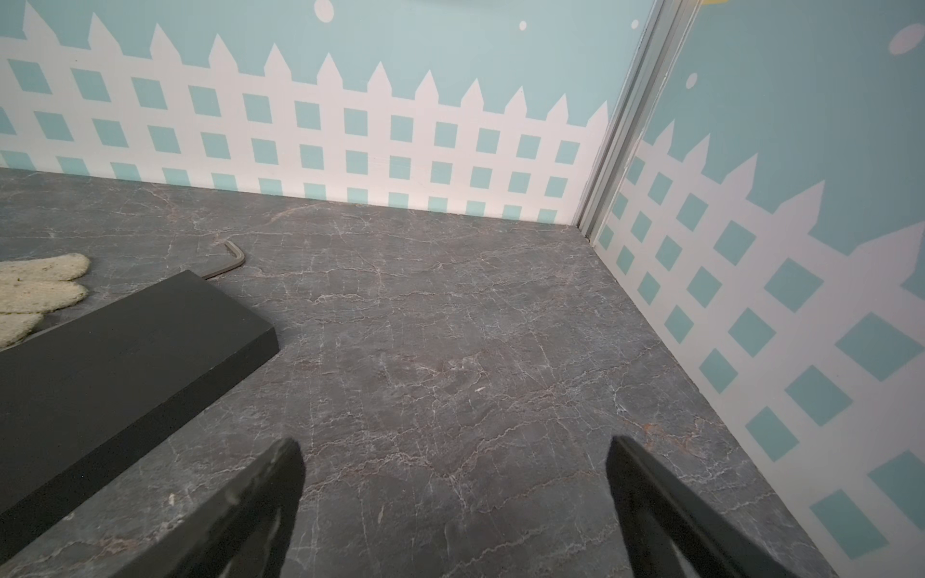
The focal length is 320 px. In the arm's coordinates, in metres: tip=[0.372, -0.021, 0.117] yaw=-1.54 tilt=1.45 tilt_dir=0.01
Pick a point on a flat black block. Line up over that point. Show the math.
Flat black block: at (109, 340)
Where the gripper would land: below the image
Offset right in the image ≈ -0.202 m
Offset up in the image ≈ 0.098 m
Image right, in the arm's axes = (cos(yaw), sin(yaw)) = (cos(-1.54), sin(-1.54)) = (0.031, -1.000)
Image up, in the arm's axes = (-sin(yaw), cos(yaw)) = (1.000, 0.031)
Move = offset right × image right + offset up × image up = -0.202 × (0.031, -1.000) + 0.098 × (1.000, 0.031) = (0.092, 0.205) m
New position = tip + move = (0.372, -0.021) + (0.092, 0.205) = (0.464, 0.184) m
Distance to move = √(0.092² + 0.205²) = 0.225 m
Lined up already (within 0.02 m)? 0.225 ≥ 0.02, so no
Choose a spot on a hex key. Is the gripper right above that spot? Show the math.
Hex key: at (240, 259)
Where the gripper would land: below the image
Offset right in the image ≈ -0.189 m
Offset up in the image ≈ 0.218 m
Image right, in the arm's axes = (cos(yaw), sin(yaw)) = (cos(-1.54), sin(-1.54)) = (0.031, -1.000)
Image up, in the arm's axes = (-sin(yaw), cos(yaw)) = (1.000, 0.031)
Move = offset right × image right + offset up × image up = -0.189 × (0.031, -1.000) + 0.218 × (1.000, 0.031) = (0.212, 0.196) m
New position = tip + move = (0.372, -0.021) + (0.212, 0.196) = (0.584, 0.175) m
Distance to move = √(0.212² + 0.196²) = 0.289 m
Lined up (within 0.02 m)? 0.289 ≥ 0.02, so no
